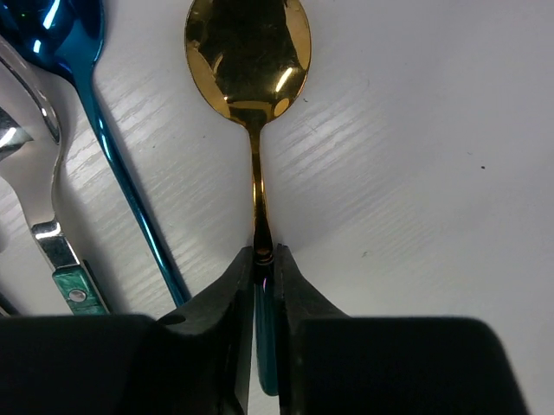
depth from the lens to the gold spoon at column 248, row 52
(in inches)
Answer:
4.3 inches
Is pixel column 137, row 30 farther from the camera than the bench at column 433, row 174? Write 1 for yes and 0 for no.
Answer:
0
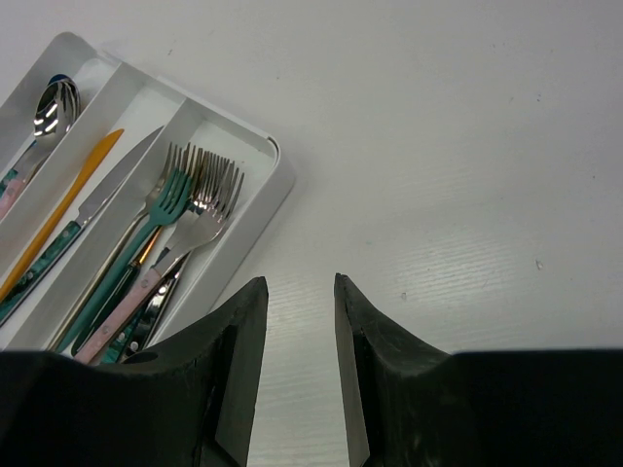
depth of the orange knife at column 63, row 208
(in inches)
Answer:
13.3 inches
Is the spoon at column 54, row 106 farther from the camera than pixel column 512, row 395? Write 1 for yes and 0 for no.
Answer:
1
